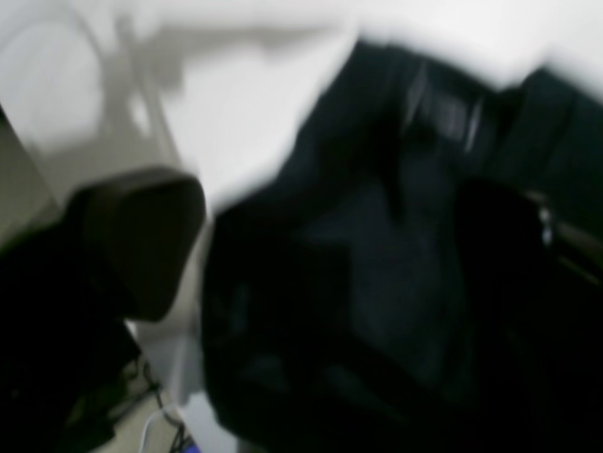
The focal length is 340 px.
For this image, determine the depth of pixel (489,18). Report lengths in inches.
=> Roughly 5.9 inches from the viewpoint.
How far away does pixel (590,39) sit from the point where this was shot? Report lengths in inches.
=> About 5.2 inches from the camera.
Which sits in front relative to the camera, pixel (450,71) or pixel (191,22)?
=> Pixel (450,71) is the nearer one.
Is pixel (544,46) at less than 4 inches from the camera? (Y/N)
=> N
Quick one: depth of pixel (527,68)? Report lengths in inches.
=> 5.5 inches.
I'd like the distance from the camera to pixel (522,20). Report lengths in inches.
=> I'd say 5.8 inches.
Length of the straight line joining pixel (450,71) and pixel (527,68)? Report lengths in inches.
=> My estimate is 1.3 inches.
